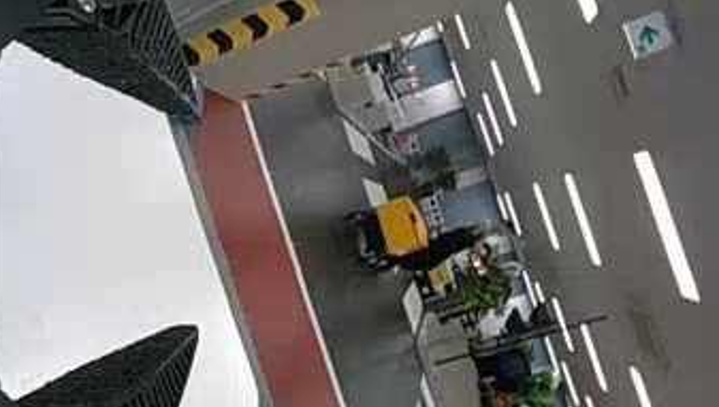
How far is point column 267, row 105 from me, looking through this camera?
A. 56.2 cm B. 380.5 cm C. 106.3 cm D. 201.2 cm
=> B
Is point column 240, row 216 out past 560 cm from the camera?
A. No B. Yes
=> A
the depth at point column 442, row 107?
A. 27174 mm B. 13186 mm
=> B
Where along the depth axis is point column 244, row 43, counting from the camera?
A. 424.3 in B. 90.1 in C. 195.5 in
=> B
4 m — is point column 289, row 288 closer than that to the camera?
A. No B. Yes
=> B
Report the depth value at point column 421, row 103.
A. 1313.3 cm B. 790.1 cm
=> A
